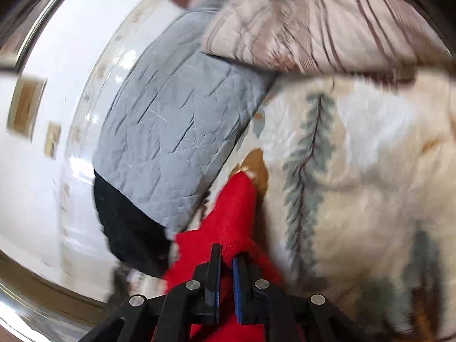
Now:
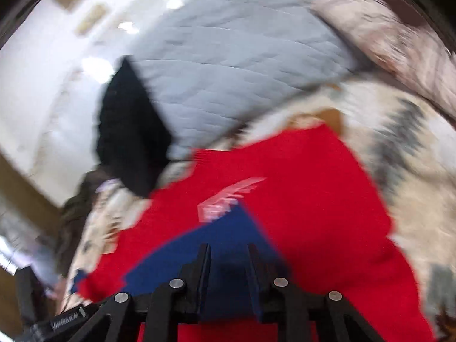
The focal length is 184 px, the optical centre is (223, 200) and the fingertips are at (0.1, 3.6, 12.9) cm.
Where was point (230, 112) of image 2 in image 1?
[188, 190]
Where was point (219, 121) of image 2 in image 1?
[184, 202]
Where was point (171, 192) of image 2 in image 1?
[175, 269]
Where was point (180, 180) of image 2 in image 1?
[178, 259]
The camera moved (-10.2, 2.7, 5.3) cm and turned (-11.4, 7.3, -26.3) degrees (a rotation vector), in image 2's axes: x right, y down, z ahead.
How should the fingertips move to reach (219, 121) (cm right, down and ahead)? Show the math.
Same point in image 1: (184, 202)
Lens distortion: small
Corrected for the turn = (184, 202) rotated by (11.4, -7.3, 26.3) degrees = (170, 141)
Shift in x = 170 - 219 = -49 px
Pixels from centre = 170 - 223 = -53 px
Depth = (focal length * move right - pixels from centre * move ahead) / shift = (184 * (-10.2) - (-53) * 5.3) / (-49) = (-1876.8 - (-280.9)) / (-49) = -1595.9 / (-49) = 32.6 cm
Right of the camera: about -0.9 cm
Down from the camera: about -14.9 cm
From the fingertips = (right, down, depth) - fingertips = (-0.9, -14.9, 32.6) - (0.1, 3.6, 12.9) = (-1.0, -18.5, 19.7) cm
Between the fingers? no
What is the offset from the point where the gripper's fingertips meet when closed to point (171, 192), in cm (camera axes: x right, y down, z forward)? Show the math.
Same point in image 1: (175, 269)
Lens distortion: too large to triangulate
Depth by eye: about 29.4 cm
Right of the camera: about -8.7 cm
Down from the camera: about -1.3 cm
From the fingertips = (right, down, depth) - fingertips = (-8.7, -1.3, 29.4) - (0.1, 3.6, 12.9) = (-8.8, -4.9, 16.5) cm
Between the fingers? no
